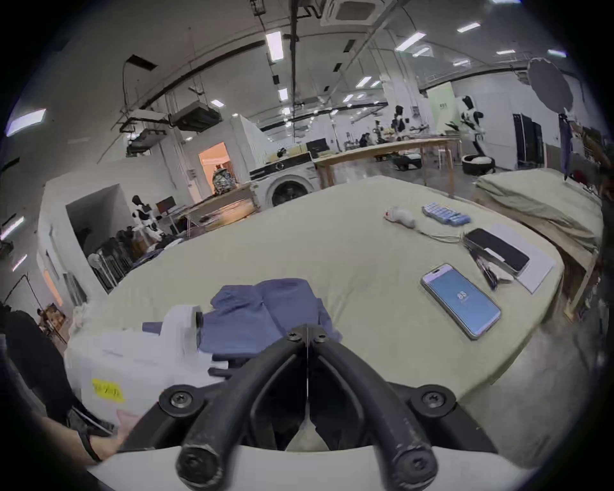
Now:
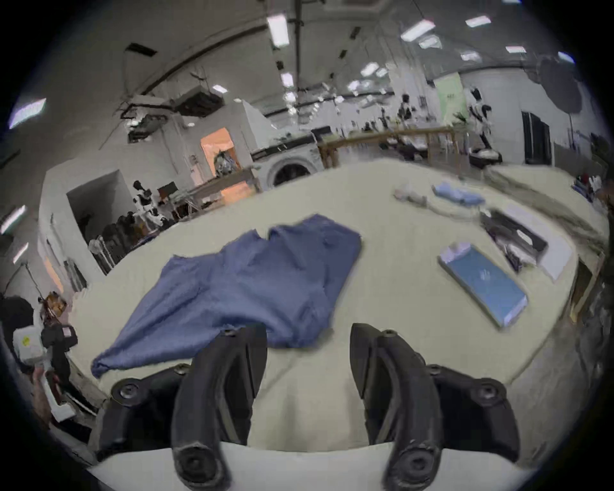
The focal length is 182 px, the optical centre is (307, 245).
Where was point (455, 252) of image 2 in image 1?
[437, 275]
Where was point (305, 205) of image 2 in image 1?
[302, 228]
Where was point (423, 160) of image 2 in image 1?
[418, 169]
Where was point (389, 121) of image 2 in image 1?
[383, 132]
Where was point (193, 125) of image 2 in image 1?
[191, 140]
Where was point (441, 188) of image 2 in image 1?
[430, 209]
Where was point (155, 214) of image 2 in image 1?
[154, 229]
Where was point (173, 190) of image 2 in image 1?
[171, 205]
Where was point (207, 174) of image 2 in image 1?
[205, 190]
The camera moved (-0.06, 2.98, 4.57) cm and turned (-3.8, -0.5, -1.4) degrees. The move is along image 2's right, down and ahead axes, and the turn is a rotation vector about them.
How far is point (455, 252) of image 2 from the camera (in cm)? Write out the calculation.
In image 1: (437, 275)
Lens distortion: too large to triangulate
Depth ≈ 22.8 cm
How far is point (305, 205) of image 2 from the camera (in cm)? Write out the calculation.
In image 1: (302, 228)
Lens distortion: small
Corrected for the turn = (302, 228) rotated by (3.8, 0.5, 1.4) degrees = (304, 216)
Disparity in y = 216 - 205 = 11 px
Pixels from centre = 216 - 245 = -29 px
Depth = (focal length · move down - pixels from centre · move ahead) / disparity = (182 · 2.98 - (-29) · 4.57) / 11 = (542.36 - (-132.53)) / 11 = 674.89 / 11 = 61.4 cm
